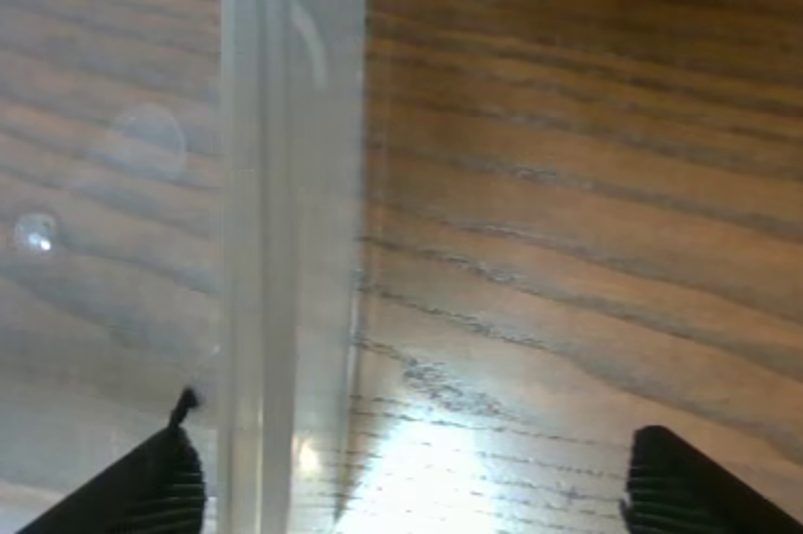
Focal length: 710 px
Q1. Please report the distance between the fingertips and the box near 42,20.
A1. 15.2 centimetres

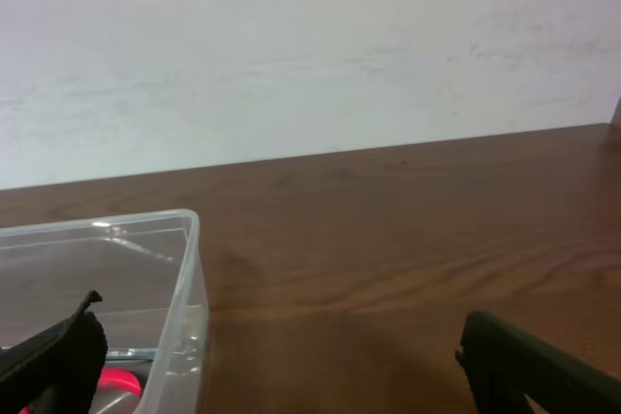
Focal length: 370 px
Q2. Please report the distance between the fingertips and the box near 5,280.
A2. 33.4 centimetres

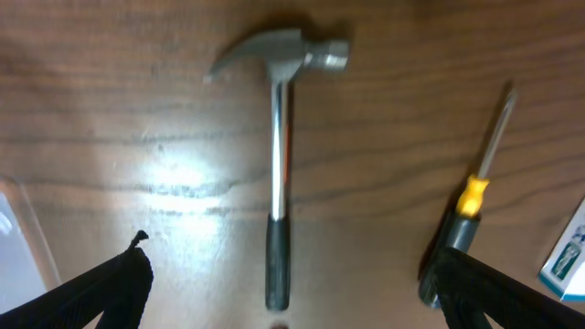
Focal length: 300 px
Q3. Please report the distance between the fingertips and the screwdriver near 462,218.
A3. 13.2 centimetres

